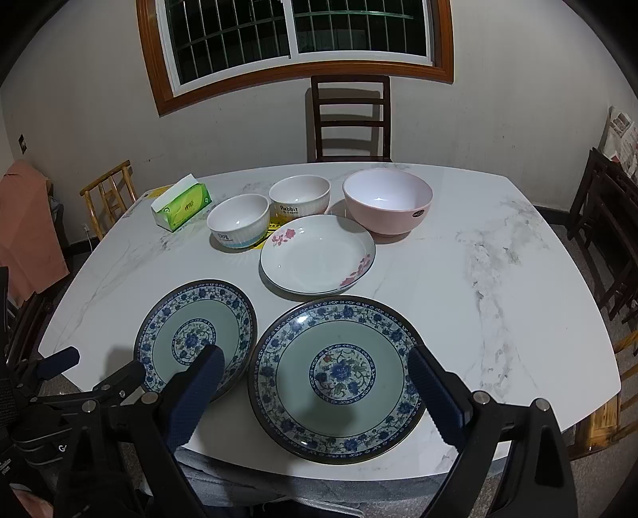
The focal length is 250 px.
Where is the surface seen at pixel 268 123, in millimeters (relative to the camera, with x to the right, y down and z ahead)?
(-228, -756, 1035)

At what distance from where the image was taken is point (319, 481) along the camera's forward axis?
181 millimetres

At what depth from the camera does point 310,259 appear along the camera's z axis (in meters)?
0.381

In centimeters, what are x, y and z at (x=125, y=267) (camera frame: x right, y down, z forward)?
(-43.6, -1.8, 44.0)

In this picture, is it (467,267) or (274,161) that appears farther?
(274,161)

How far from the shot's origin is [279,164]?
120.5 cm

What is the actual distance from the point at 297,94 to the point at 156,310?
110.1 cm

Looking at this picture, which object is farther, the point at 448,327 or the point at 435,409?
the point at 448,327

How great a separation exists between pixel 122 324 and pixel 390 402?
1.445 ft

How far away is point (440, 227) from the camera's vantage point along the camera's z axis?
413mm

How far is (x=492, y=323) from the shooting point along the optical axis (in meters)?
0.270

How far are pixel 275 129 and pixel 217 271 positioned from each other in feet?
3.239

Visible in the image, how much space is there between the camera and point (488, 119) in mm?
869

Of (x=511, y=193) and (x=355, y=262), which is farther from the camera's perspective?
(x=511, y=193)

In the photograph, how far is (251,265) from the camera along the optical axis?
0.392 meters

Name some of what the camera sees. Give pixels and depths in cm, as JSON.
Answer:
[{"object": "pink bowl", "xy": [387, 201], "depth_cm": 43.3}, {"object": "white flowered plate", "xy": [317, 255], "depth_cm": 38.5}, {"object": "white marble table", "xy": [498, 279], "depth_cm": 31.7}, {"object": "green tissue pack", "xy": [182, 205], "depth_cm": 49.2}]

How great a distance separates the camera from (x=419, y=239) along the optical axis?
1.300 feet

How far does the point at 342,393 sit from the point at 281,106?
3.961ft
